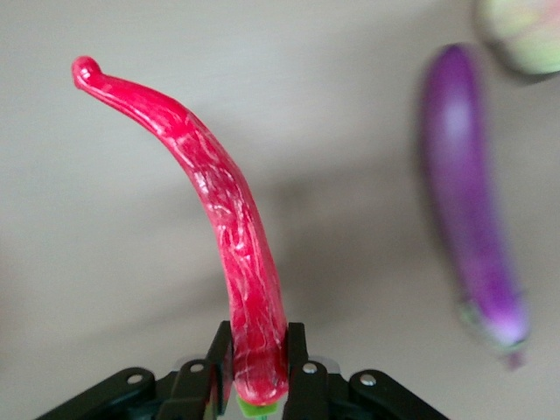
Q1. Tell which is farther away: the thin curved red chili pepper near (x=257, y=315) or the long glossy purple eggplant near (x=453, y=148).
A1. the long glossy purple eggplant

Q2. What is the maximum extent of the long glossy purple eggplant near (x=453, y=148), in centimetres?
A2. approx. 22.1 centimetres

